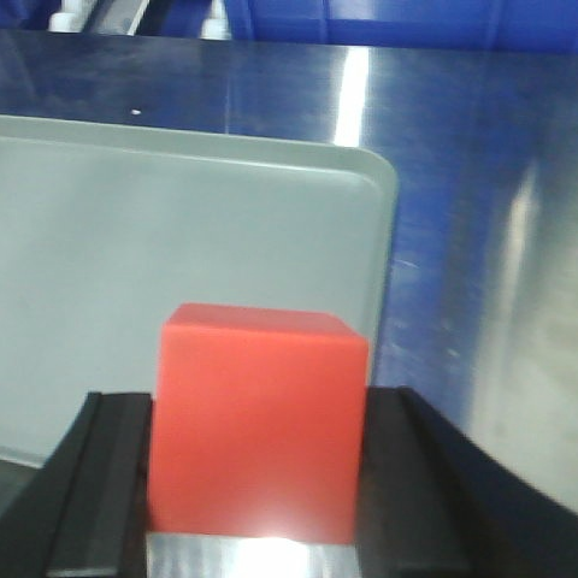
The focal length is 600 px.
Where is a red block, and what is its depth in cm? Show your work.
Pixel: (260, 422)
Endpoints: (154, 416), (362, 431)
Apparent size = √((362 - 154)² + (431 - 416)²) = 209 px
True size ≈ 3.3 cm
Distance = focal length · true size / apparent size = 600 · 3.3 / 209 = 9.5 cm
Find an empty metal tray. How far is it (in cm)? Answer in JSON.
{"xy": [45, 241], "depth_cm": 38.4}
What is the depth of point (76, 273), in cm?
36.6
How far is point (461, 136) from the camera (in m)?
0.410
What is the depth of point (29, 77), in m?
0.511
